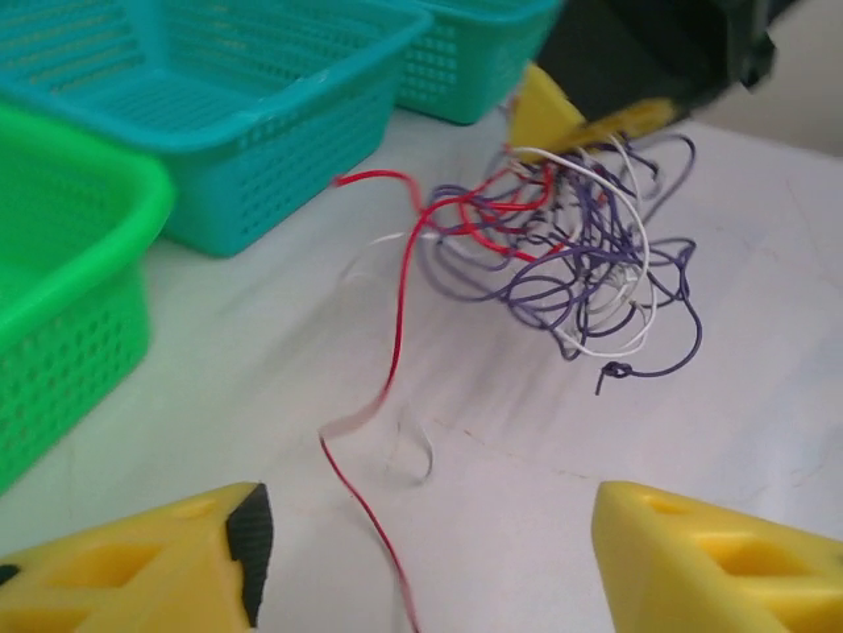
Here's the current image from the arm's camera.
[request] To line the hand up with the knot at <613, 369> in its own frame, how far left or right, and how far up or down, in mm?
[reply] right by 101 mm / down by 77 mm
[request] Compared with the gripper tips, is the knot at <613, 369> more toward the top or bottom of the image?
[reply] top
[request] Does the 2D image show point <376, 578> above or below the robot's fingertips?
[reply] below
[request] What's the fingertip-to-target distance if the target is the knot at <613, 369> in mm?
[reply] about 214 mm
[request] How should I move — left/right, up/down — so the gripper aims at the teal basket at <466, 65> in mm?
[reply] right by 33 mm / up by 74 mm
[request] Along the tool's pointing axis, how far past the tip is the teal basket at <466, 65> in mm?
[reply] about 408 mm
